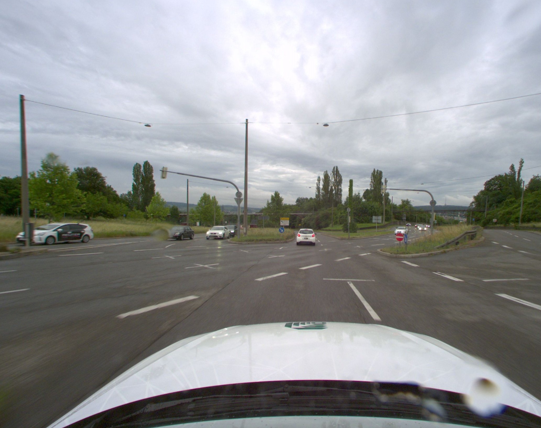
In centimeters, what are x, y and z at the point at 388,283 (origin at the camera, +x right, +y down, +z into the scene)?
(326, 187, 654)

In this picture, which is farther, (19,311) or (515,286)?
(515,286)

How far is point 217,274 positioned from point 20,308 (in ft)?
14.2

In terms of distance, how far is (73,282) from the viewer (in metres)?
7.13

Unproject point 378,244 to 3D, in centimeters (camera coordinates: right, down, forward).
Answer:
(1096, 302, 2440)

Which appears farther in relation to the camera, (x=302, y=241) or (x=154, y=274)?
(x=302, y=241)

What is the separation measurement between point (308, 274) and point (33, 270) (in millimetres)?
8616

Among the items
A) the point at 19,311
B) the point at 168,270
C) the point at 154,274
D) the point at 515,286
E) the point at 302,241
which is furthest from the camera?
the point at 302,241

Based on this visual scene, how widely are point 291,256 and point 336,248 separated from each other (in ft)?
20.9

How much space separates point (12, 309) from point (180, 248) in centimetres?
1120

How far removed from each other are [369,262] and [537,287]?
5.88 meters

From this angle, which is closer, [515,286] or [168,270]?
[515,286]

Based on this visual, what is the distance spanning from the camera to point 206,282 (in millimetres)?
7194

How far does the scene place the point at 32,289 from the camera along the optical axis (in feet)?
21.3

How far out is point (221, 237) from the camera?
26.9 m

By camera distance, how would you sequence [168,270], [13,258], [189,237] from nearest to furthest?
[168,270] < [13,258] < [189,237]

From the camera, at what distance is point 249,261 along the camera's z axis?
455 inches

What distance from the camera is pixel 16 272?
27.7 ft

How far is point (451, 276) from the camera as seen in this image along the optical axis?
7.28 meters

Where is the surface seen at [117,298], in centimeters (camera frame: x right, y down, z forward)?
(-310, 173, 563)

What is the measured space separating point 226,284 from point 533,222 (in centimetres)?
6872

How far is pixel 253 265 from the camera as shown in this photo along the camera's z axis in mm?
10173

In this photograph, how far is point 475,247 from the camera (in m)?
14.1
